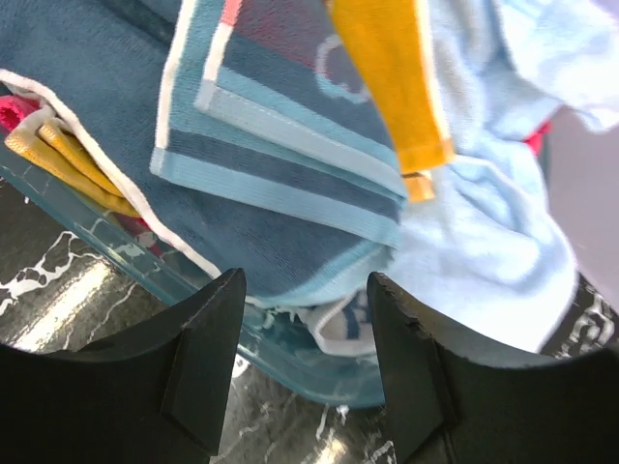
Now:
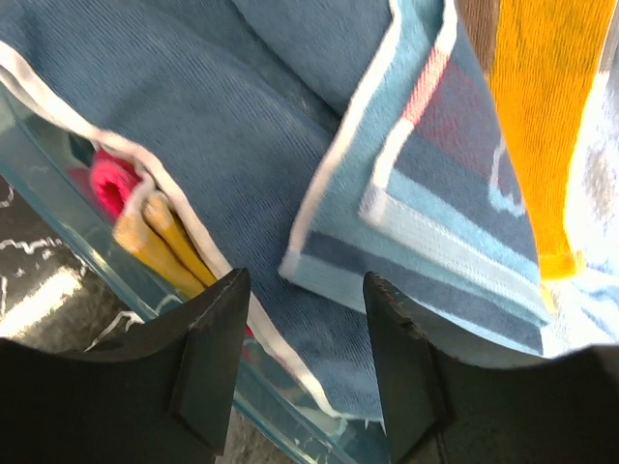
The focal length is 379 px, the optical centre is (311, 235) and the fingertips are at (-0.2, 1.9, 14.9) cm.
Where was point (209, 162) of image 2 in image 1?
[89, 88]
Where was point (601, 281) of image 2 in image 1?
[476, 166]
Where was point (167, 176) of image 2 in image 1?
[61, 104]
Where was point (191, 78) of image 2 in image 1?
[49, 15]
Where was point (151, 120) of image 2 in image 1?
[33, 56]
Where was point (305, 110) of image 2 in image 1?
[161, 39]
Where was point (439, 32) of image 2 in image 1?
out of view
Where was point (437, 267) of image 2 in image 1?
[279, 147]
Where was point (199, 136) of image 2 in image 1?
[76, 67]
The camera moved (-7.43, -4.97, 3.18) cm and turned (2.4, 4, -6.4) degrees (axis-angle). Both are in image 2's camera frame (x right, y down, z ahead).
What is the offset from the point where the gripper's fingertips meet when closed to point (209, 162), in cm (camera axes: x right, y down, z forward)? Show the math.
In image 1: (89, 88)
Lens distortion: small
Corrected for the turn = (89, 88) rotated by (-2.4, -4, 6.4) degrees = (74, 74)
Shift in x = 74 - 209 = -135 px
Pixels from centre = 74 - 311 = -237 px
Depth = (focal length × move right - pixels from centre × move ahead) / shift = (379 × (-7.43) - (-237) × 3.18) / (-135) = (-2815.97 - (-753.66)) / (-135) = -2062.31 / (-135) = 15.3 cm
Right of the camera = (x - centre x) × depth / focal length = (209 - 311) × 15.3 / 379 = -4.1 cm
Down from the camera = (y - centre y) × depth / focal length = (162 - 235) × 15.3 / 379 = -2.9 cm
Offset = (right, down, depth) - fingertips = (-4.1, -2.9, 15.3) - (-0.2, 1.9, 14.9) = (-3.9, -4.8, 0.4) cm
Between the fingers? no
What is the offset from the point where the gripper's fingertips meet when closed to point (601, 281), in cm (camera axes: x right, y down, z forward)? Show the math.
In image 1: (476, 166)
Lens distortion: small
Corrected for the turn = (476, 166) rotated by (-2.4, -4, 6.4) degrees = (450, 201)
Shift in x = 450 - 601 = -151 px
Pixels from centre = 450 - 311 = 139 px
Depth = (focal length × move right - pixels from centre × move ahead) / shift = (379 × (-7.43) - 139 × 3.18) / (-151) = (-2815.97 - 442.02) / (-151) = -3257.99 / (-151) = 21.6 cm
Right of the camera ≈ 16.8 cm
Down from the camera ≈ 2.7 cm
Offset = (right, down, depth) - fingertips = (16.8, 2.7, 21.6) - (-0.2, 1.9, 14.9) = (17.0, 0.8, 6.7) cm
Between the fingers? no
